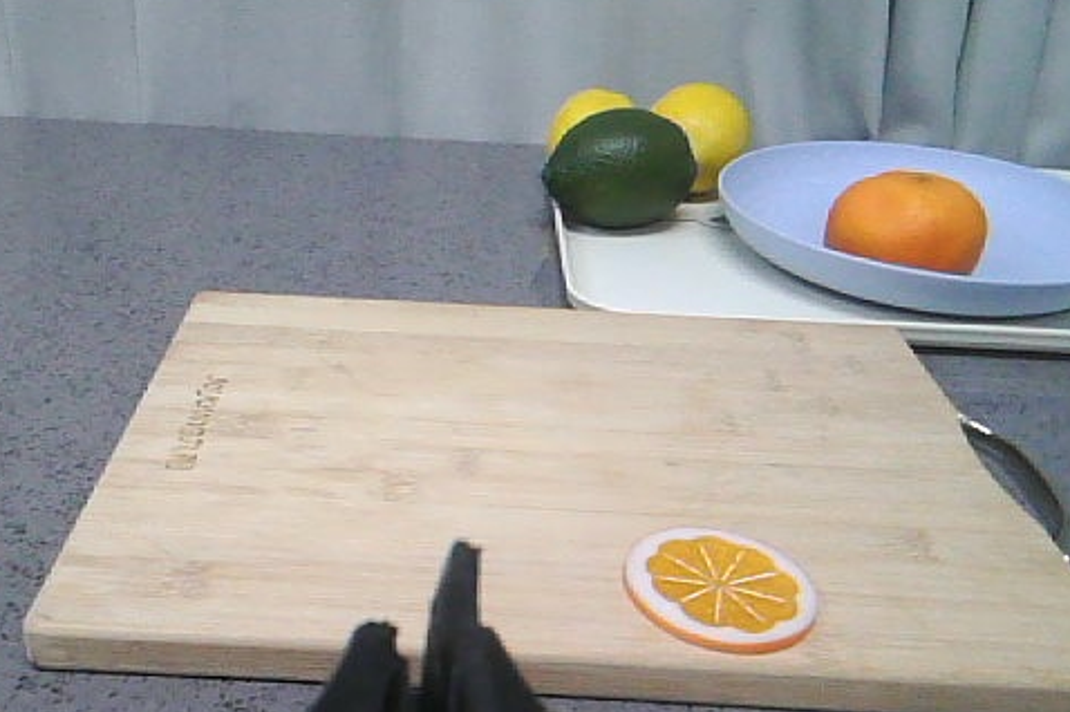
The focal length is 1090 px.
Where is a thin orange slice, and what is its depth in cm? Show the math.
Pixel: (724, 587)
Edge pixels: (626, 567), (815, 614)
Apparent span = √((815 − 626)² + (614 − 567)²) = 195 px
Actual span ≈ 5.7 cm
Distance from the camera = focal length × actual span / apparent span = 1090 × 5.7 / 195 = 31.9 cm
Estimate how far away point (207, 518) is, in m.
0.367
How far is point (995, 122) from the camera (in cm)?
79.2
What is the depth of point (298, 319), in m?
0.499
